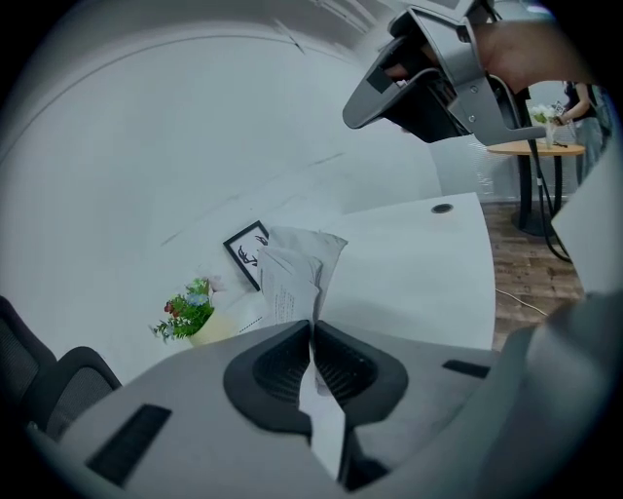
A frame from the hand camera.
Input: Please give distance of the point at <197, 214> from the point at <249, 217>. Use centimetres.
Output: 18.4
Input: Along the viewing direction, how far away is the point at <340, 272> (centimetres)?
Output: 35.6
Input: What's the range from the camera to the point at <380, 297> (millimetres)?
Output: 235
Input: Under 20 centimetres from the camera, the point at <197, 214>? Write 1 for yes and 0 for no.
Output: 0
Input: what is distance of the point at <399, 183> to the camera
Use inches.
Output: 48.4
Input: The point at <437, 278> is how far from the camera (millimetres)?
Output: 196
